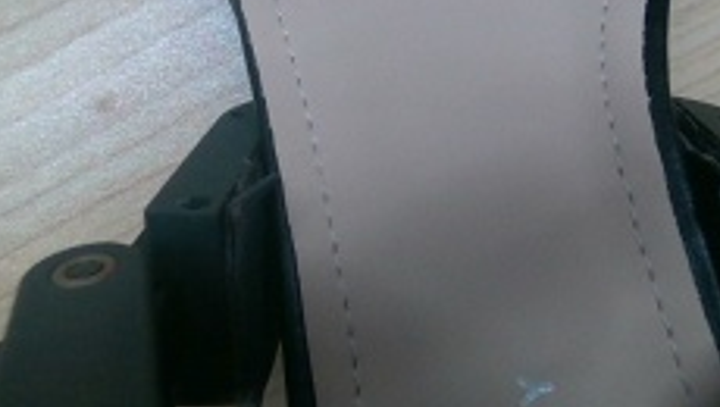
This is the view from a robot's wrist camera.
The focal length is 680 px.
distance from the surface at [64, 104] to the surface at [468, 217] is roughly 3 inches
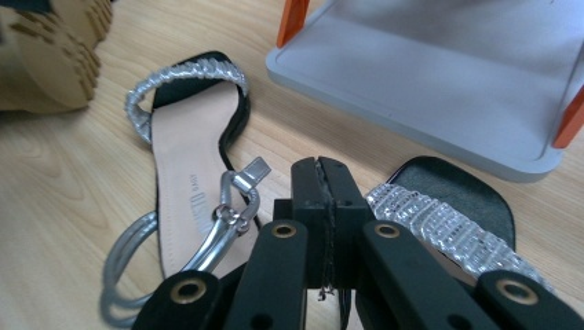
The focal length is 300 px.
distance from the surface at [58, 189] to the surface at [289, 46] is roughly 9 inches
